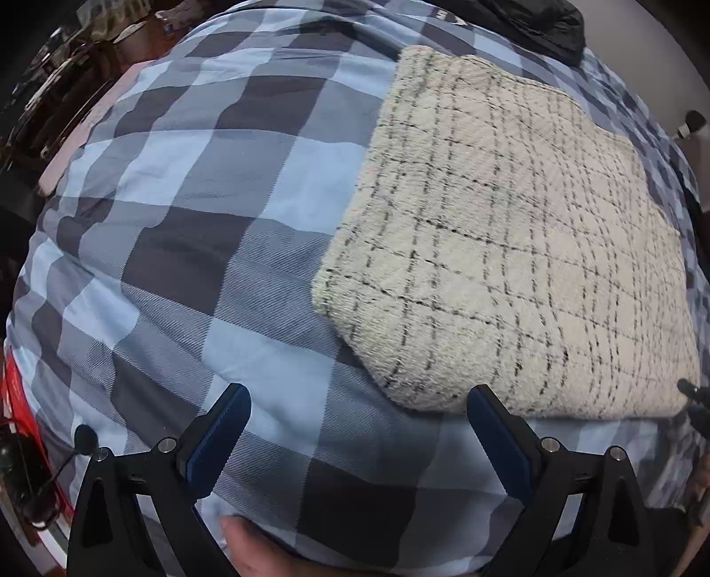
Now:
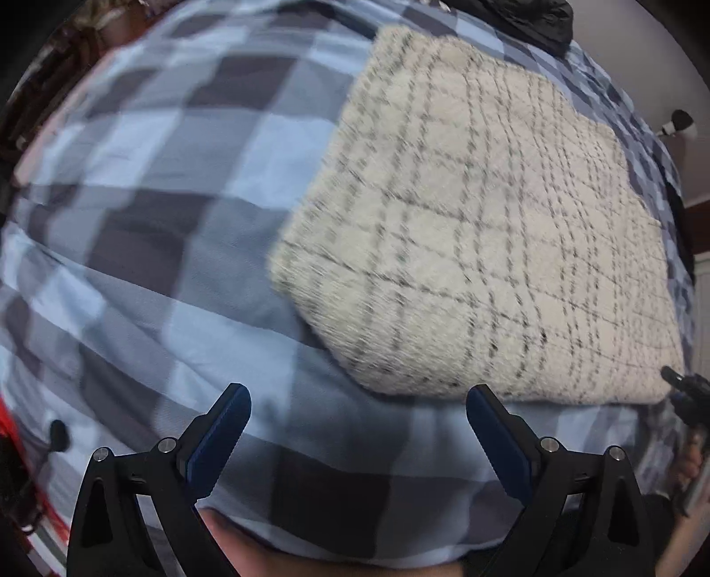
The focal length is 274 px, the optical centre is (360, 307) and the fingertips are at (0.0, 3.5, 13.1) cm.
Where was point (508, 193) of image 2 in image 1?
[532, 214]
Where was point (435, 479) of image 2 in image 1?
[458, 491]
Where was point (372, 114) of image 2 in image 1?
[401, 138]
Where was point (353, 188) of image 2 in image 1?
[385, 213]
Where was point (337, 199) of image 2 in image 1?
[371, 224]
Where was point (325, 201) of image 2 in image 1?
[360, 227]
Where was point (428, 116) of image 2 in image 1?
[454, 139]
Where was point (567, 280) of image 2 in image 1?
[588, 299]
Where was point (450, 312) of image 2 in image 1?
[478, 333]
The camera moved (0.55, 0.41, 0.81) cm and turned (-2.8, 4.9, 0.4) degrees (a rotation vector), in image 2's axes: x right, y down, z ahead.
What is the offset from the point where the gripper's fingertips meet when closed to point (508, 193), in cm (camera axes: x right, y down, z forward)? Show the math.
In image 1: (532, 214)
Lens distortion: too large to triangulate
Depth ≈ 16.9 cm
Right of the camera ≈ 11.0 cm
Down from the camera ≈ -8.5 cm
Offset = (right, down, depth) - fingertips = (11.0, -8.5, 16.9) - (0.0, 3.5, 13.1) = (11.0, -12.0, 3.8) cm
Between the fingers? no
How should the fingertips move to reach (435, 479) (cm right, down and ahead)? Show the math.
In image 1: (458, 491)
Lens distortion: too large to triangulate
Depth ≈ 15.6 cm
Right of the camera ≈ 5.2 cm
Down from the camera ≈ 11.8 cm
Offset = (right, down, depth) - fingertips = (5.2, 11.8, 15.6) - (0.0, 3.5, 13.1) = (5.2, 8.3, 2.5) cm
Between the fingers? no
